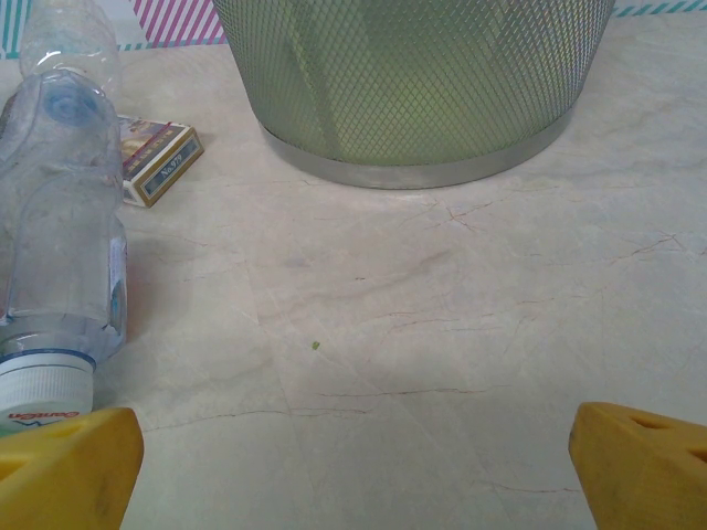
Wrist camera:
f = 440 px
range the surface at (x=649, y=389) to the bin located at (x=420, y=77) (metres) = 0.150
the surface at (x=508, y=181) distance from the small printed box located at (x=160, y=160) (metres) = 0.201
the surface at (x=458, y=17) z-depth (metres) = 0.163
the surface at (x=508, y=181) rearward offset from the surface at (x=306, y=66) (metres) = 0.039
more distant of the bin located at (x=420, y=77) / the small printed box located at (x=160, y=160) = small printed box
